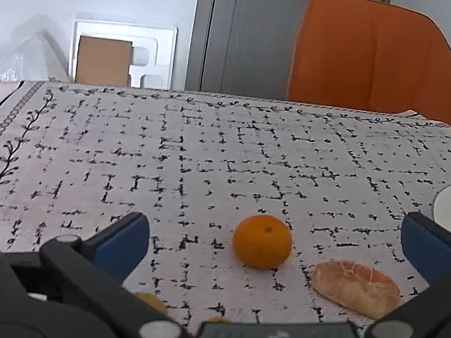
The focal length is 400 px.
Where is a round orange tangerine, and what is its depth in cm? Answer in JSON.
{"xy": [263, 241], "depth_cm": 26.7}
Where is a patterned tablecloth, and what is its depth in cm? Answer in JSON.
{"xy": [175, 161], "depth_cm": 38.2}
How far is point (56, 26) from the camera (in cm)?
152.1
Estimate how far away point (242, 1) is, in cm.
166.3
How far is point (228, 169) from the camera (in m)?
0.38
